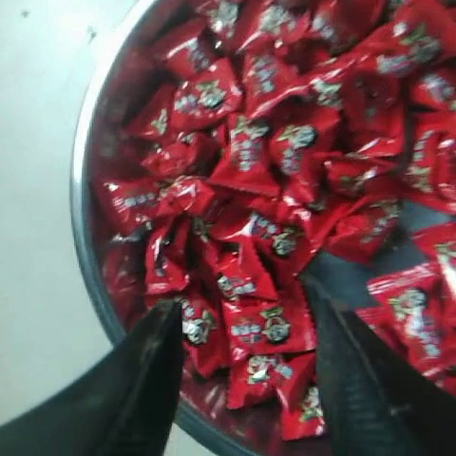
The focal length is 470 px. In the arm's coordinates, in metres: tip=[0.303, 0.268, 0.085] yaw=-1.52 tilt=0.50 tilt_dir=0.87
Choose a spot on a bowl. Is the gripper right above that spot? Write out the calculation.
Bowl: at (120, 85)
Going straight down, the gripper lands at: (328, 275)
Offset right in the picture ≈ -0.094 m
Offset up in the picture ≈ 0.085 m
Picture right, in the arm's axes = (cos(yaw), sin(yaw)) = (cos(-1.52), sin(-1.52)) = (0.051, -0.999)
Picture up, in the arm's axes = (-sin(yaw), cos(yaw)) = (0.999, 0.051)
Move = offset right × picture right + offset up × picture up = -0.094 × (0.051, -0.999) + 0.085 × (0.999, 0.051) = (0.080, 0.098) m
New position = tip + move = (0.303, 0.268) + (0.080, 0.098) = (0.383, 0.366) m
Length of the move = √(0.080² + 0.098²) = 0.127 m
Lined up (within 0.02 m)? 0.127 ≥ 0.02, so no
